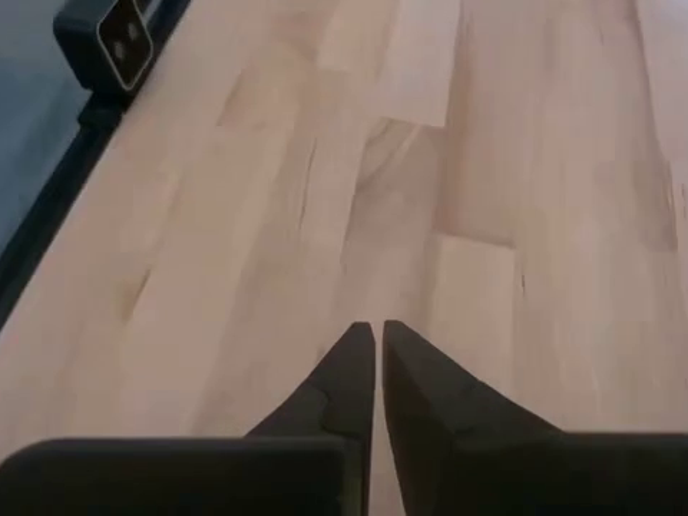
Query: For this image, determine the depth of the surface at column 399, row 353. Tell me briefly.
Result: 3.5 inches, roughly.
Query: For this image, determine the depth of the surface at column 156, row 407. Tell me briefly.
Result: 8.1 inches, roughly.
Query: For this image, determine the depth of the surface at column 323, row 397. Tell me briefly.
Result: 2.7 inches, roughly.
Query: For this image, determine the depth of the surface at column 599, row 251. Tell me briefly.
Result: 10.2 inches, roughly.
Query: For this image, determine the depth of the surface at column 476, row 78. Tell me briefly.
Result: 12.5 inches, roughly.
Query: For this image, determine the depth of the surface at column 252, row 417. Tell me briefly.
Result: 8.1 inches, roughly.
